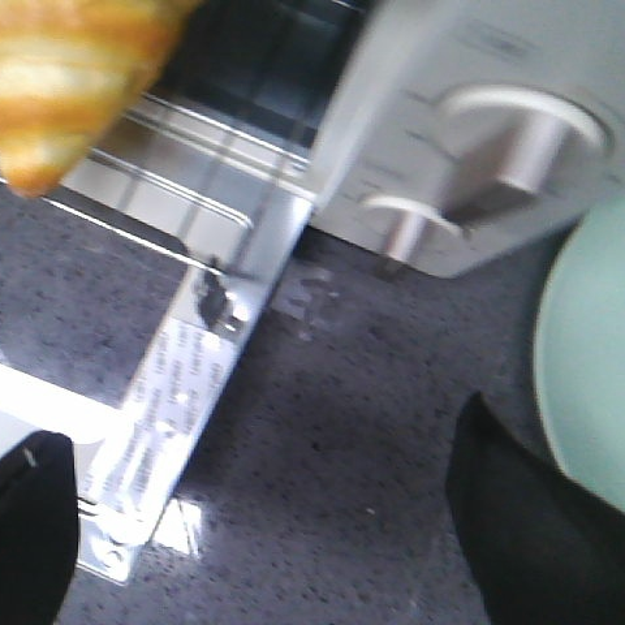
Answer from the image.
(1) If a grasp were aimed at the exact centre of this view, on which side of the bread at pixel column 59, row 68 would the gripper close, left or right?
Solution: right
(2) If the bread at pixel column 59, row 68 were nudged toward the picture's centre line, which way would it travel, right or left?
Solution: right
